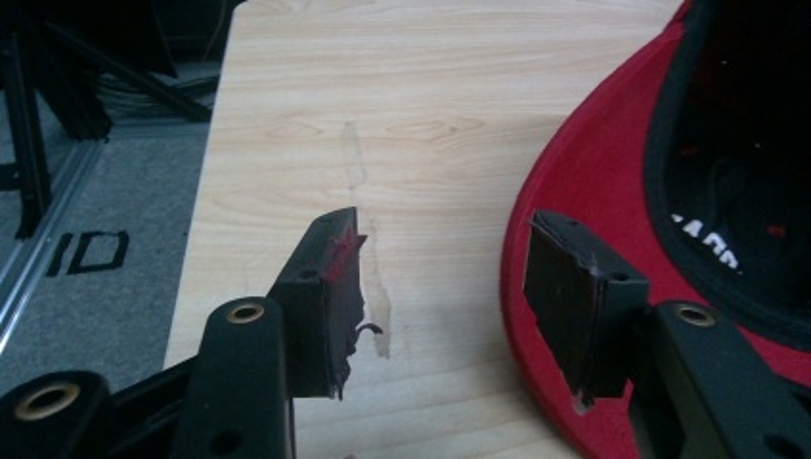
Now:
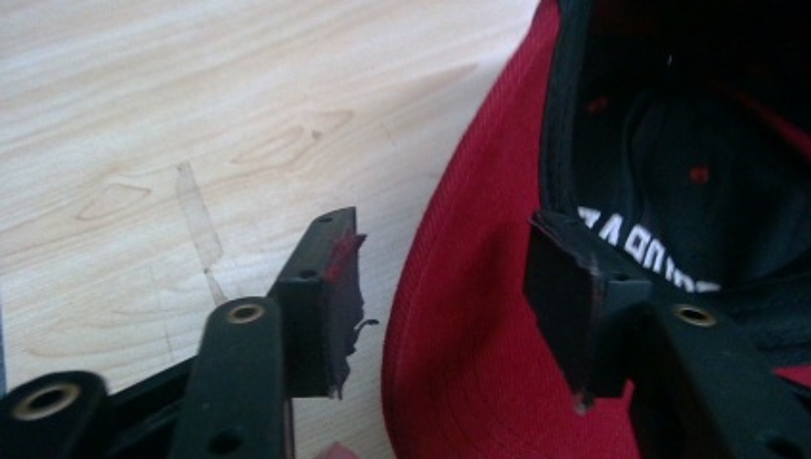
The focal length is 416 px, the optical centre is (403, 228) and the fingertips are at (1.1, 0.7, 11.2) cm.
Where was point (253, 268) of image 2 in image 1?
[386, 196]
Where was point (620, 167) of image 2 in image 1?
[707, 189]
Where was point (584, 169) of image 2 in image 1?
[674, 182]
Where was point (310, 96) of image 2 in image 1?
[454, 106]
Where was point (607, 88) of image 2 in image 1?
[699, 144]
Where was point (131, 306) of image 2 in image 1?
[290, 194]
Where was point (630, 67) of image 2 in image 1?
[720, 137]
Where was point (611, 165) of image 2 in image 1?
[698, 186]
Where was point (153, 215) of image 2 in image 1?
[321, 145]
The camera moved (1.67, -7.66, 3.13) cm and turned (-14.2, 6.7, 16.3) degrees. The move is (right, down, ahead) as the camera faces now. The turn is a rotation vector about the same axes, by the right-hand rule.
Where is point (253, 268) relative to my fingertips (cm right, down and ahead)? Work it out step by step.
Match in image 1: (386, 196)
Lens distortion: small
Corrected for the turn = (386, 196) rotated by (14.2, -6.7, -16.3) degrees = (311, 102)
Disparity in y = 102 - 268 = -166 px
Pixels from centre = 102 - 228 = -126 px
Depth = (focal length × move down - pixels from centre × move ahead) / disparity = (416 × (-7.66) - (-126) × 3.13) / (-166) = (-3186.56 - (-394.38)) / (-166) = -2792.18 / (-166) = 16.8 cm
Right of the camera = (x - centre x) × depth / focal length = (253 - 403) × 16.8 / 416 = -6.1 cm
Down from the camera = (y - centre y) × depth / focal length = (268 - 228) × 16.8 / 416 = 1.6 cm
From the fingertips = (right, down, depth) - fingertips = (-6.1, 1.6, 16.8) - (1.1, 0.7, 11.2) = (-7.2, 0.9, 5.6) cm
If I closed now, would that point be between the fingertips? no
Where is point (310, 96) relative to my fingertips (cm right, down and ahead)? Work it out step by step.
Match in image 1: (454, 106)
Lens distortion: small
Corrected for the turn = (454, 106) rotated by (14.2, -6.7, -16.3) degrees = (352, -19)
Disparity in y = -19 - 96 = -115 px
Pixels from centre = -19 - 228 = -247 px
Depth = (focal length × move down - pixels from centre × move ahead) / disparity = (416 × (-7.66) - (-247) × 3.13) / (-115) = (-3186.56 - (-773.11)) / (-115) = -2413.45 / (-115) = 21.0 cm
Right of the camera = (x - centre x) × depth / focal length = (310 - 403) × 21.0 / 416 = -4.7 cm
Down from the camera = (y - centre y) × depth / focal length = (96 - 228) × 21.0 / 416 = -6.7 cm
From the fingertips = (right, down, depth) - fingertips = (-4.7, -6.7, 21.0) - (1.1, 0.7, 11.2) = (-5.8, -7.4, 9.8) cm
If I closed now, would that point be between the fingertips? no
